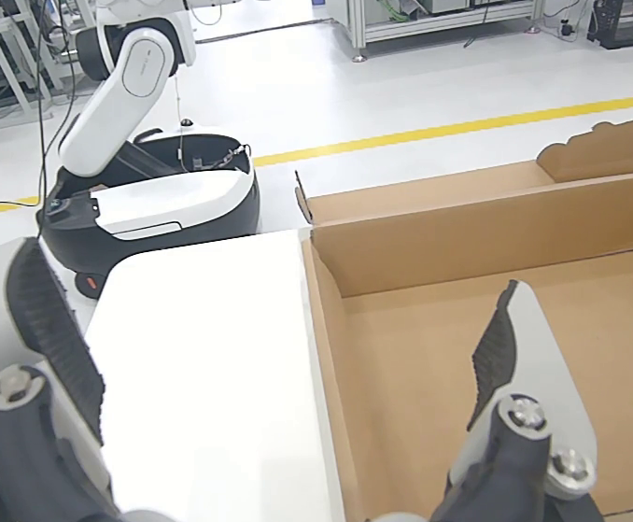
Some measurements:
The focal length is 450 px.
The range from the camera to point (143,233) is 127.5 cm.
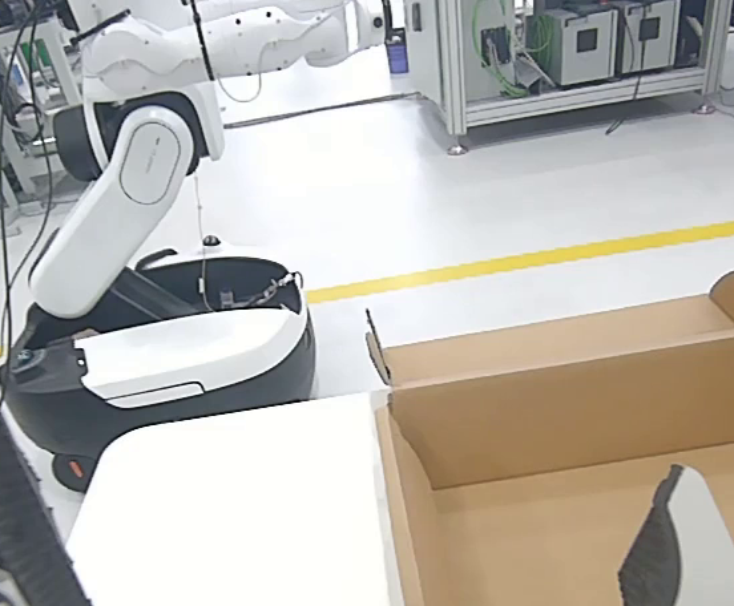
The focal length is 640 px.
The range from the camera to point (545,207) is 248.5 cm.
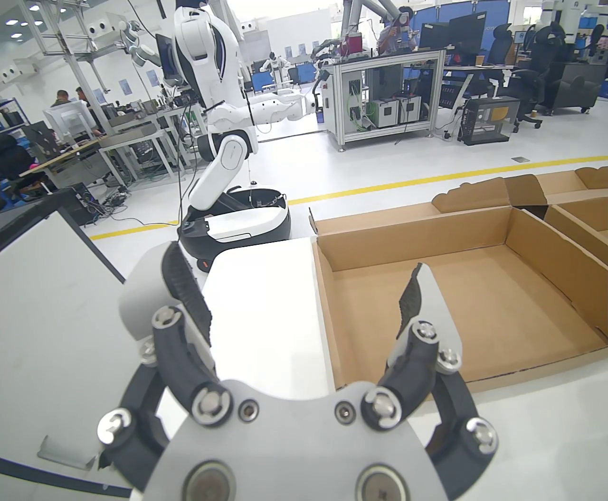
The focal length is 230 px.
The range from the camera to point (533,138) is 233.9 cm.
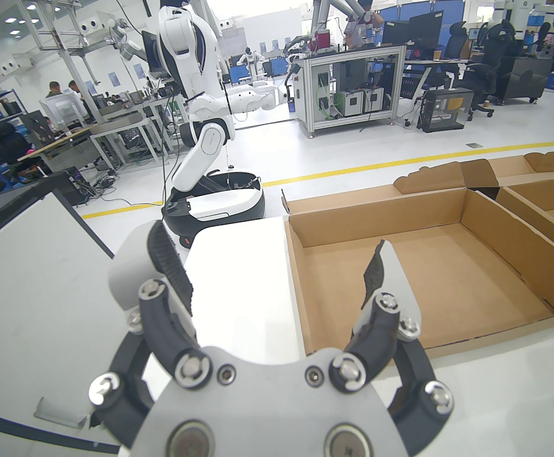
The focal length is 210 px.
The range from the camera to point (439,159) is 194.4 cm.
